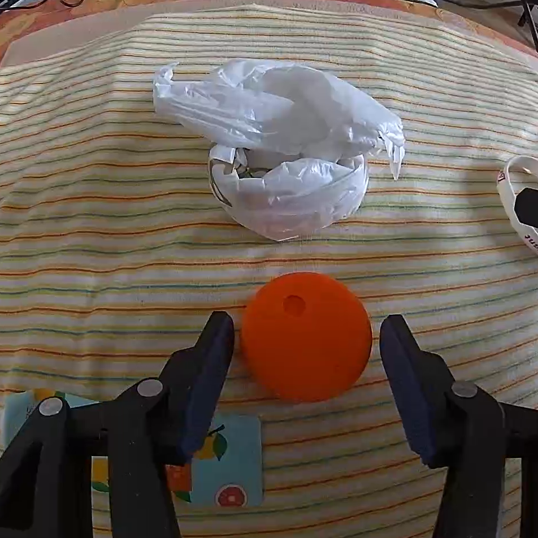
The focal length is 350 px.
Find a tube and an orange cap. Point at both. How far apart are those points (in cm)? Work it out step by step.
Tube: at (224, 464), depth ≈ 10.2 cm
Orange cap: at (306, 337), depth ≈ 10.9 cm
Difference in the image plane ≈ 5.7 cm
Depth difference = 10.9 - 10.2 = 0.7 cm
Straight-line distance = sqrt(difference in the image plane^2 + depth difference^2) = sqrt(5.7^2 + 0.7^2) = 5.7 cm
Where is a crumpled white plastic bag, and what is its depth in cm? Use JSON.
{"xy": [286, 153], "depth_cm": 12.2}
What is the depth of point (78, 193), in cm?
14.3
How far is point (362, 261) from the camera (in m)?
0.15
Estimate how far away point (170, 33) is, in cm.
20.6
